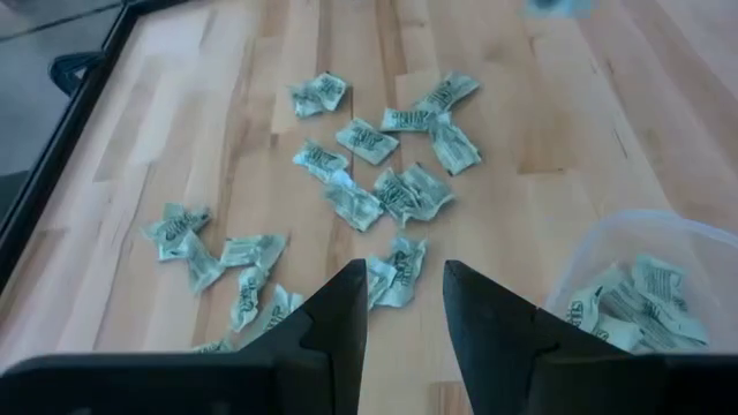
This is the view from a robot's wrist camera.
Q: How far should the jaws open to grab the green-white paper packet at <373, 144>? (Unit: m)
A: 0.028 m, roughly.
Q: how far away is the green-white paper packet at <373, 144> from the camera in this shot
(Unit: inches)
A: The depth is 13.1 in.
